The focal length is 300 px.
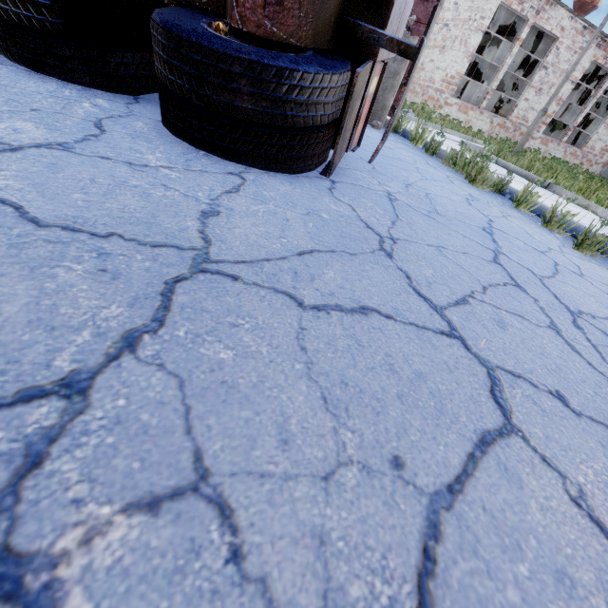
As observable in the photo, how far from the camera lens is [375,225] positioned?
1848 mm

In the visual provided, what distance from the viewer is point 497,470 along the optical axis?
78cm

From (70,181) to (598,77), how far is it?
91.9 ft

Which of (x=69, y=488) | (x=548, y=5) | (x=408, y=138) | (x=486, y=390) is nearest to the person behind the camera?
(x=69, y=488)

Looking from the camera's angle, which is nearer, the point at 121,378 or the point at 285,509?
the point at 285,509

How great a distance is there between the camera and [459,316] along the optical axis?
51.6 inches

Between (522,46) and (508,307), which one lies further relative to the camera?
(522,46)

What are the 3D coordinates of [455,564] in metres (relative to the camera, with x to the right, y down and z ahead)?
(0.29, 0.50, 0.59)

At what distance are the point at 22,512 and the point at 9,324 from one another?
0.42 meters

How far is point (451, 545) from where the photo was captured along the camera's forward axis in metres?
0.61

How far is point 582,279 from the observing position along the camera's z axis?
2258mm

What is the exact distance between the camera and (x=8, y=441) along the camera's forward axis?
1.73 feet

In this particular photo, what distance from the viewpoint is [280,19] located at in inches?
70.9

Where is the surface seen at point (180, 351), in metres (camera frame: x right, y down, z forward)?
(-0.31, 0.12, 0.77)

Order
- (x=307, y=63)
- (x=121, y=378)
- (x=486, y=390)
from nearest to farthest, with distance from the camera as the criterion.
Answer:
1. (x=121, y=378)
2. (x=486, y=390)
3. (x=307, y=63)

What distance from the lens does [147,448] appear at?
0.58 m

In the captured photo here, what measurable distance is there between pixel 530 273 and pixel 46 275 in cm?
252

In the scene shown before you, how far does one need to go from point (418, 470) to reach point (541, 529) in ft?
0.98

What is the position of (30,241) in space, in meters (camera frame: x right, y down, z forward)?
(-0.81, -0.18, 0.90)

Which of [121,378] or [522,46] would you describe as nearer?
[121,378]

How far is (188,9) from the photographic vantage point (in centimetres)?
204

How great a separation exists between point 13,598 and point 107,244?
87 cm

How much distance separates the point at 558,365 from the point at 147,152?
87.8 inches
